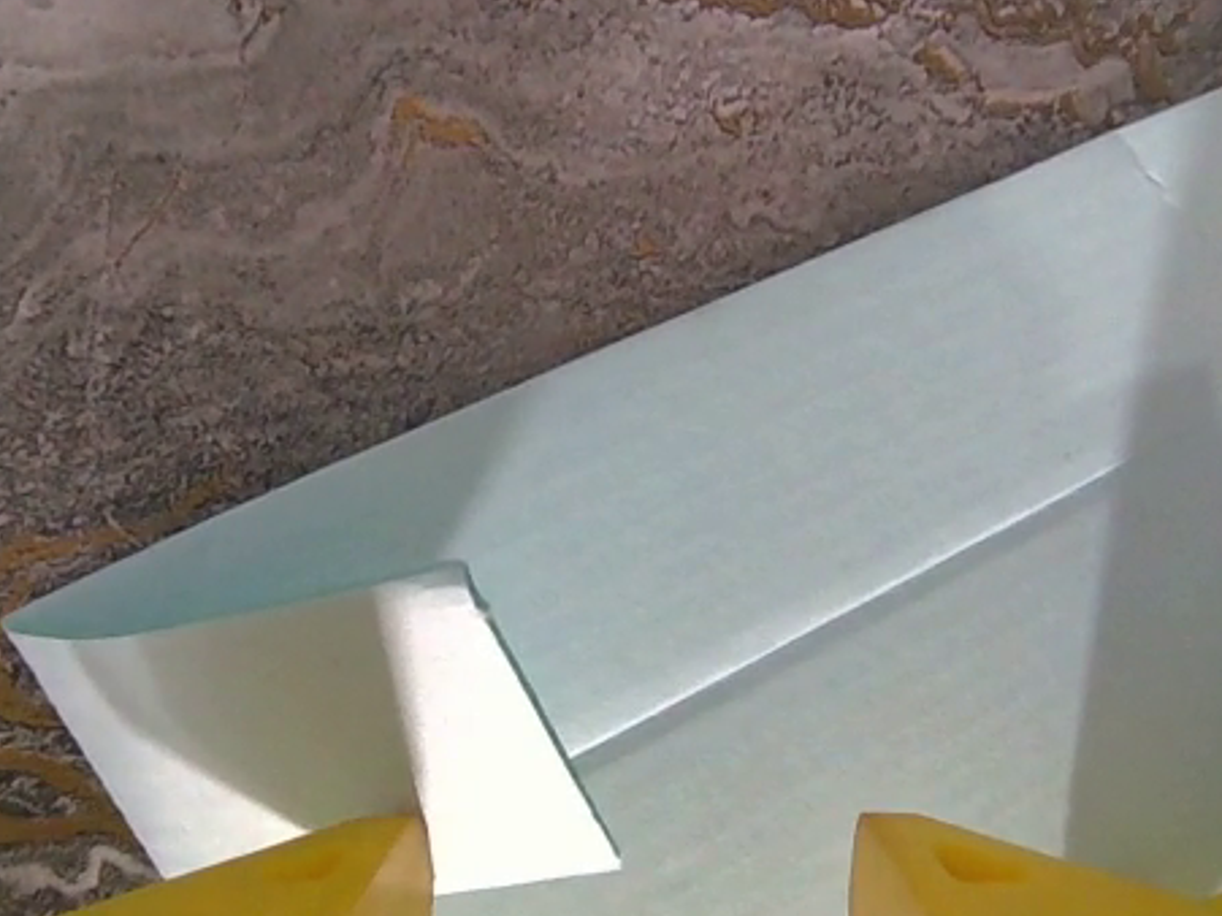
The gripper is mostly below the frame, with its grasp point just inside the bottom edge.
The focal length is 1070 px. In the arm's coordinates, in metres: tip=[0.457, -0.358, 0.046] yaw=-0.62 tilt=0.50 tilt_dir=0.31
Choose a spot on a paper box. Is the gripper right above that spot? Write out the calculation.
Paper box: pixel (827, 451)
Where the gripper would land: (596, 825)
Offset right in the picture ≈ 0.029 m
Offset up in the picture ≈ 0.037 m
Picture right, in the arm's axes = (cos(yaw), sin(yaw)) = (cos(-0.62), sin(-0.62)) = (0.814, -0.581)
Picture up, in the arm's axes = (-sin(yaw), cos(yaw)) = (0.581, 0.814)
Move = offset right × picture right + offset up × picture up = 0.029 × (0.814, -0.581) + 0.037 × (0.581, 0.814) = (0.045, 0.013) m
Target = tip + move = (0.457, -0.358) + (0.045, 0.013) = (0.502, -0.345) m
Distance to move = √(0.045² + 0.013²) = 0.047 m
Lined up (within 0.02 m)? 0.047 ≥ 0.02, so no
